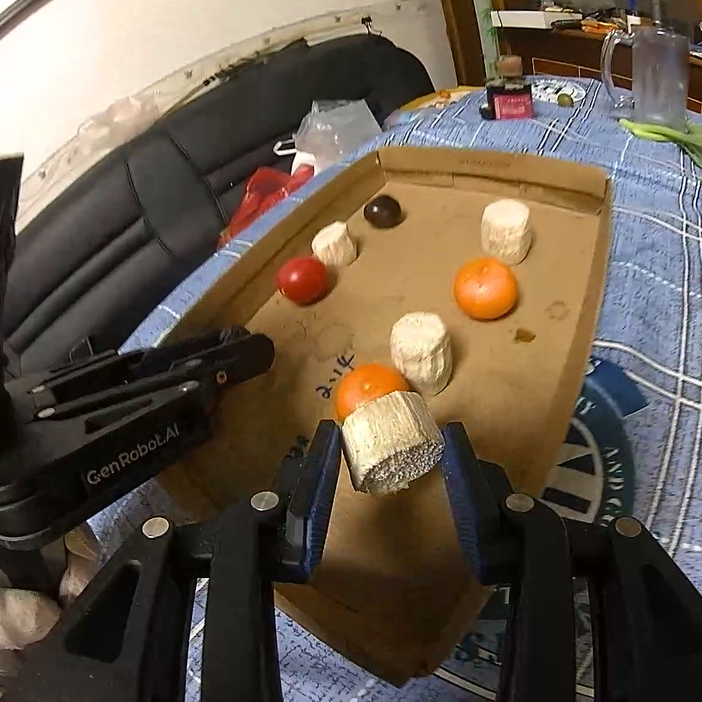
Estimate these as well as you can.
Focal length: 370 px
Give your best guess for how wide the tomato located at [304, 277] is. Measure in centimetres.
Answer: 3.0cm
